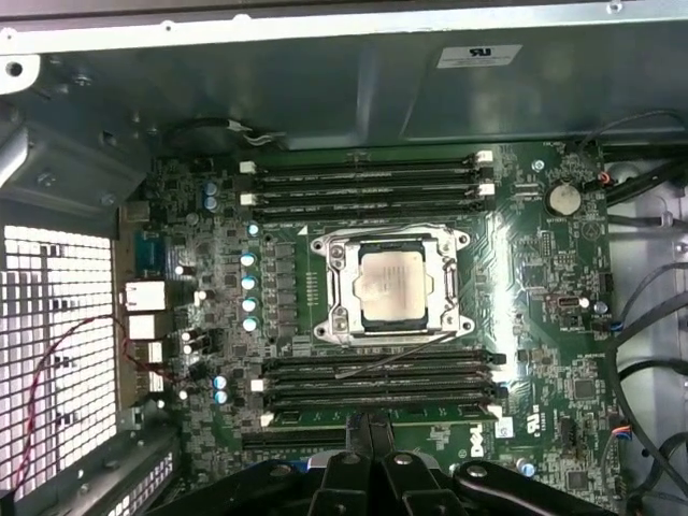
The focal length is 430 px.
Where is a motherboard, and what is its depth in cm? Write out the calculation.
Location: (426, 285)
Opposite edges: (174, 330), (609, 322)
Span in the image = √((609 − 174)² + (330 − 322)²) = 435 px
Real span ≈ 28.2 cm
Distance from the camera = focal length × real span / span in the image = 430 × 28.2 / 435 = 27.9 cm
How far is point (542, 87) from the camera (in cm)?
20.2
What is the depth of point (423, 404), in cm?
27.1
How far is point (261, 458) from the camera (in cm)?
27.5
